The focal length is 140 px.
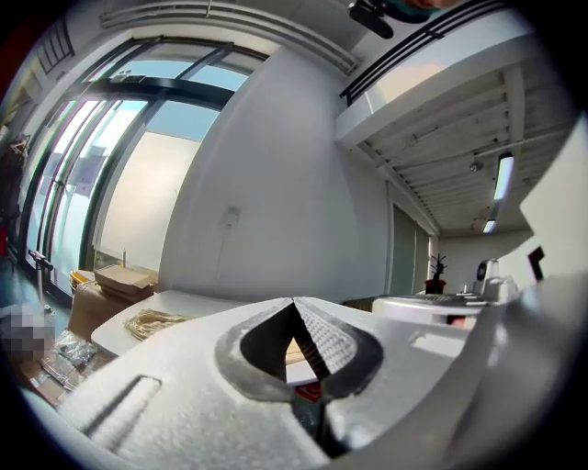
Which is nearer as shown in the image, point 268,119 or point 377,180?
point 268,119

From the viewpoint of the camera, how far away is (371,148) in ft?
5.17

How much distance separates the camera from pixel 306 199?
1121 millimetres

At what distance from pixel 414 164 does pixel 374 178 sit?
2.605 ft

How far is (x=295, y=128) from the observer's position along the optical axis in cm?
115.2

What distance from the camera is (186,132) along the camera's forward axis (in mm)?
979

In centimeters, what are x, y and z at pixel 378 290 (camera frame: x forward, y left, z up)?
(148.9, -106.7, -74.3)

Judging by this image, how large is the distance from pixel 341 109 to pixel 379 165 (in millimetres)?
997

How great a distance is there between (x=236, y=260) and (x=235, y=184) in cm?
51.4

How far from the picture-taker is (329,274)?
3.777 feet

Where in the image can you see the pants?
(152,322)

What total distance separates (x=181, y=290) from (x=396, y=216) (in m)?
3.11

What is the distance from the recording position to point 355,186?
143.6cm

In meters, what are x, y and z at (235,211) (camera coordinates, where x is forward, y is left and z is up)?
(0.870, 0.380, 0.129)

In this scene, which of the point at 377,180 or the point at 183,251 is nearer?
the point at 183,251

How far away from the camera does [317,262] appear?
1108mm

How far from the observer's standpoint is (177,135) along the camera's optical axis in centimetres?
93.7

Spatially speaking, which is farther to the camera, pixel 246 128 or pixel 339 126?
pixel 339 126
